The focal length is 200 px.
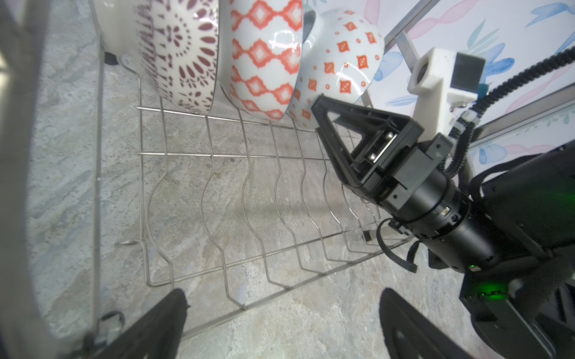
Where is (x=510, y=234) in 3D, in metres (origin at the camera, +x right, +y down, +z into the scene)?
(0.176, 0.036, 0.155)

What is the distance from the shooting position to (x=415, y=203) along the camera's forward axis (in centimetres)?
17.3

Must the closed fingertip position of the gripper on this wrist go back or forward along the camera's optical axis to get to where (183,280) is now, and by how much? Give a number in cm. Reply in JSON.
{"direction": "forward", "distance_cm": 8.0}

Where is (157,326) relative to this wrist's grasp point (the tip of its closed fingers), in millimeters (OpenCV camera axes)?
(-44, -3, -22)

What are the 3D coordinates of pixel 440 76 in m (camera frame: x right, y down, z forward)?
(0.135, -0.087, 0.173)

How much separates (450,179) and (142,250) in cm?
26.9

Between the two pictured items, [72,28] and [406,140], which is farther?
[72,28]

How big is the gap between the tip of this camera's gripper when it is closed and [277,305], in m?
0.133

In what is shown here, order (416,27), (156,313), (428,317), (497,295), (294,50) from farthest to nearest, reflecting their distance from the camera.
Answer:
(416,27) > (428,317) > (497,295) > (294,50) > (156,313)

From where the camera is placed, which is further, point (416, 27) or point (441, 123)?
point (416, 27)

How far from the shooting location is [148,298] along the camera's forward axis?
15.8 centimetres

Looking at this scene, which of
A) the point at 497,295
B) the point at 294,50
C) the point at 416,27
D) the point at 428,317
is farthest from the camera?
the point at 416,27

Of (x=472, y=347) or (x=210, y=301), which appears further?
(x=472, y=347)

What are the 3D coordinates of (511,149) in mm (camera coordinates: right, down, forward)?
(657, -94, 578)

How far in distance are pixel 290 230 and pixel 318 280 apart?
6.7 centimetres

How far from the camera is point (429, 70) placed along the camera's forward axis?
0.175 metres

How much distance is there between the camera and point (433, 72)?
174 millimetres

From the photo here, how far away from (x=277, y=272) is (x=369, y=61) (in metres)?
0.210

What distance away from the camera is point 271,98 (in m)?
0.157

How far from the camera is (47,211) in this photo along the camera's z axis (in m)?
0.145

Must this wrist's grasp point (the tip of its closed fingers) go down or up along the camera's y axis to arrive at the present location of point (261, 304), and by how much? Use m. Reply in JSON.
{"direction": "down", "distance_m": 0.061}

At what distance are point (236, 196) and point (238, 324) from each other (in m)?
0.115

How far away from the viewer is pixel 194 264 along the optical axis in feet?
0.597

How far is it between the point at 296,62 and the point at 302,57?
0.039 m

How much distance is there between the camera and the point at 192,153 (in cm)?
21.4

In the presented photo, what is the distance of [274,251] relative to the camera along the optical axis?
227 millimetres

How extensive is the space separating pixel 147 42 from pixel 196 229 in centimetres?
14.0
